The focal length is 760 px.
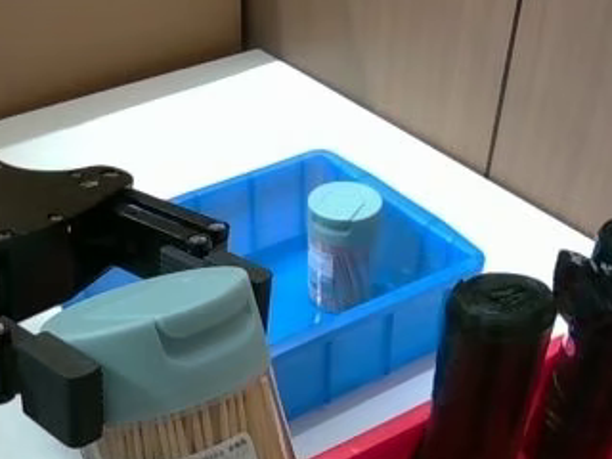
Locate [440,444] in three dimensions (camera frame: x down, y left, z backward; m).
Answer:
(0.095, -0.059, -0.335)

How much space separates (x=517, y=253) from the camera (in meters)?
0.61

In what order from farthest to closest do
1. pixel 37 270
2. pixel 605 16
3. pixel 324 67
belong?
pixel 324 67
pixel 605 16
pixel 37 270

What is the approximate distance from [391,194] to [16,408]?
0.29 meters

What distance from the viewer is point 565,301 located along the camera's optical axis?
0.38 m

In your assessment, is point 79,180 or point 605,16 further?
point 605,16

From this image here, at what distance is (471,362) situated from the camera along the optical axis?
30.5 cm

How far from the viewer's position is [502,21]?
635 millimetres

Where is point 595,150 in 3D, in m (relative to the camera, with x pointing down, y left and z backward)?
(-0.059, -0.216, -0.603)

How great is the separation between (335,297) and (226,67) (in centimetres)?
45.1

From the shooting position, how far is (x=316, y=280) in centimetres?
53.2

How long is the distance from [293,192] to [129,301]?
1.401ft

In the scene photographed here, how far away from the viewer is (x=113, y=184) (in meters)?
0.22

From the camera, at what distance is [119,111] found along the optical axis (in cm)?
80.1

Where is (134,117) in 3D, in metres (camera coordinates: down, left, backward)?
(-0.119, 0.182, -0.793)

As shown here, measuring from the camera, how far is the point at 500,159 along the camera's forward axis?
0.68 metres

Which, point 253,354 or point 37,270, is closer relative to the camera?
point 253,354

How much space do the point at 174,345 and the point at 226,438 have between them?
0.02 metres

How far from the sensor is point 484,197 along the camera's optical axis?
67.6 cm

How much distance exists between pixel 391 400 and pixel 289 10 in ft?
1.75

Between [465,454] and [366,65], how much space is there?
530 mm

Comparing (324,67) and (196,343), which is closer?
(196,343)

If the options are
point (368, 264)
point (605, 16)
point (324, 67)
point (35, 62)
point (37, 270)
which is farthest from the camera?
point (324, 67)
